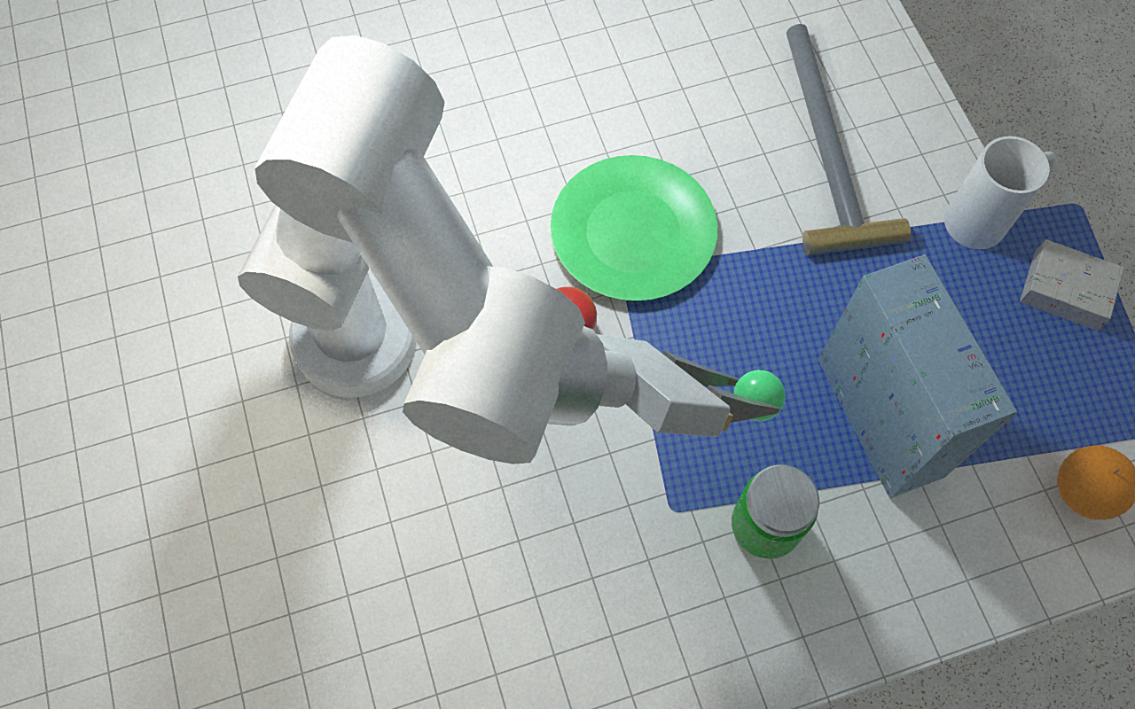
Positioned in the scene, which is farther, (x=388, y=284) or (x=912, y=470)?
(x=912, y=470)

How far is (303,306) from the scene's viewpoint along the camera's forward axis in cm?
90.6

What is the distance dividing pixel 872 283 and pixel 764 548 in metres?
0.26

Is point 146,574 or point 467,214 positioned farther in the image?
point 467,214

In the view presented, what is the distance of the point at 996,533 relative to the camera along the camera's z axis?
40.40 inches

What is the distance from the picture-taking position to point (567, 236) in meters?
1.14

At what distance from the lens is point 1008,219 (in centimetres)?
109.3

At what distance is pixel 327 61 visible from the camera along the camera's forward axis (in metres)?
0.71

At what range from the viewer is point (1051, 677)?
1.56 meters

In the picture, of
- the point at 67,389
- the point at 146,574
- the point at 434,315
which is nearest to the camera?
the point at 434,315

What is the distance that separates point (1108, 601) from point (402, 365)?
2.357ft

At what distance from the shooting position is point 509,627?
3.253 ft

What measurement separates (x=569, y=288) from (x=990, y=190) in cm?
43.3

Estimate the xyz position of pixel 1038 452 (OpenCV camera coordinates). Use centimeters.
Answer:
(47.0, 9.8, 105.8)

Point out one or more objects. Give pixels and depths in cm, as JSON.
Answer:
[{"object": "box", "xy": [1072, 284], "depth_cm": 109.8}, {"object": "ball", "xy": [762, 390], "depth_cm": 86.6}]

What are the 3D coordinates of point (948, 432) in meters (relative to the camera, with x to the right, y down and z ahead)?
(0.314, 0.065, 0.873)

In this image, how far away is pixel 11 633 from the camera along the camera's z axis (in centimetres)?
99.0

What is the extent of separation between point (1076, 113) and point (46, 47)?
1707 mm
